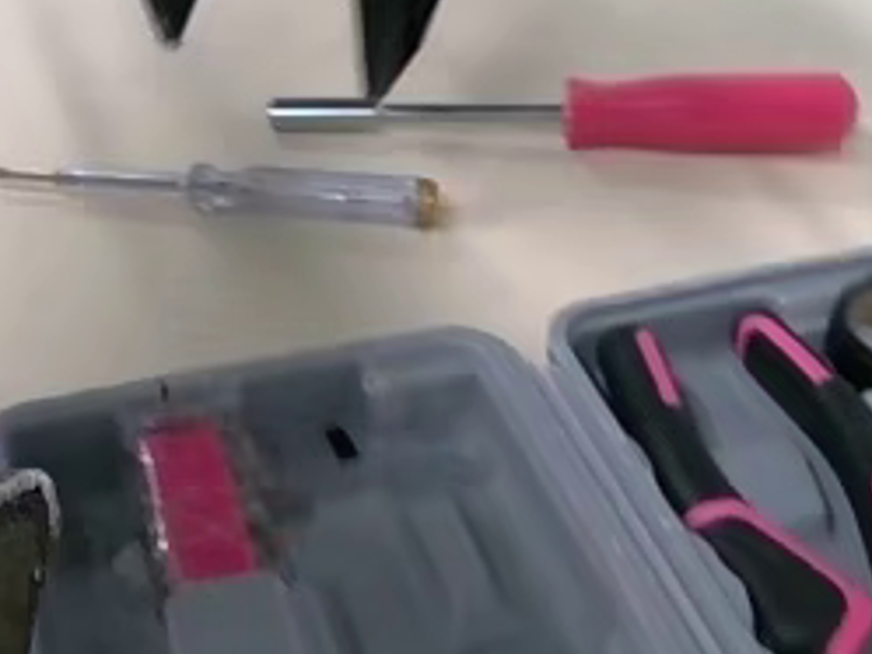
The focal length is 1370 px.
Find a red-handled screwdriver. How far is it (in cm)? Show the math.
Pixel: (653, 113)
Edges: (267, 113), (856, 113)
Span in pixels = 856 - 267 = 589 px
Real span: about 16.7 cm
Distance from the camera = focal length * real span / span in pixels = 1370 * 16.7 / 589 = 38.8 cm
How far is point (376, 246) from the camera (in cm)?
35.8
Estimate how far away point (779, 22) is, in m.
0.452
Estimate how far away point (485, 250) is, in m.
0.355
